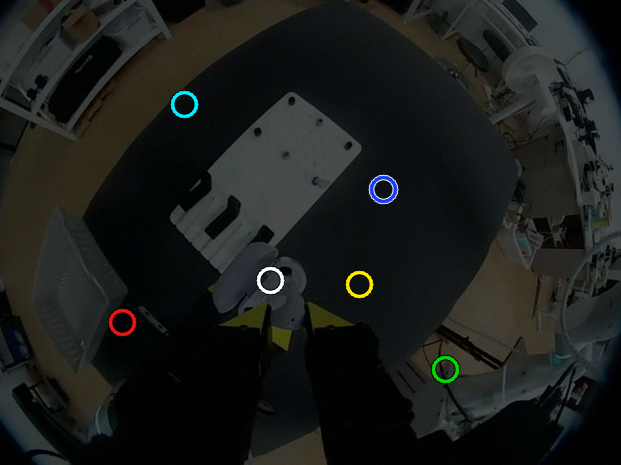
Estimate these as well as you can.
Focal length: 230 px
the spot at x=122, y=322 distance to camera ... 302mm
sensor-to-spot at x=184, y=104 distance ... 316mm
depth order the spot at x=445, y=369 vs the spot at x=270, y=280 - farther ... the spot at x=445, y=369
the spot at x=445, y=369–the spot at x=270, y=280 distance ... 565mm
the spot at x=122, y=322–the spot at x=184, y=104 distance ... 446mm
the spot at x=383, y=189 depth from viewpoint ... 350mm
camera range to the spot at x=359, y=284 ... 347mm
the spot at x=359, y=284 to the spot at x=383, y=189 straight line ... 159mm
